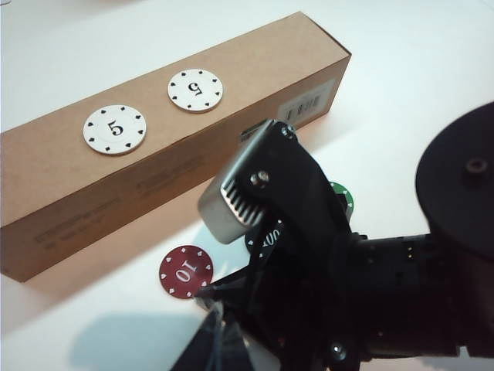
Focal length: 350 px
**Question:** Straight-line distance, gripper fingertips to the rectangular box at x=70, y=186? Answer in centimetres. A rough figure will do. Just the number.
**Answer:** 15

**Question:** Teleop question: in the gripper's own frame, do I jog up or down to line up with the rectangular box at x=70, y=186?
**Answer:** down

